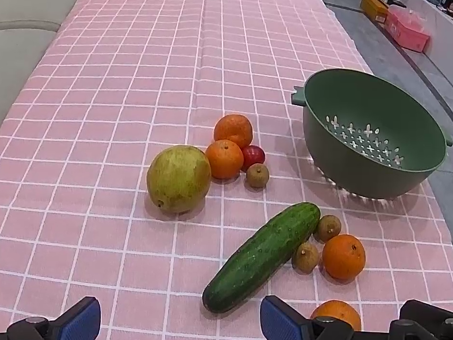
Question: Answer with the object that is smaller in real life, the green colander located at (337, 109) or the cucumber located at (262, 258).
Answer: The cucumber

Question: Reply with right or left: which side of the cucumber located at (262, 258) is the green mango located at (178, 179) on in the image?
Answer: Left

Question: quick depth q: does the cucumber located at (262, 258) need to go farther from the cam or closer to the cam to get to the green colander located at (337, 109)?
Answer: Farther

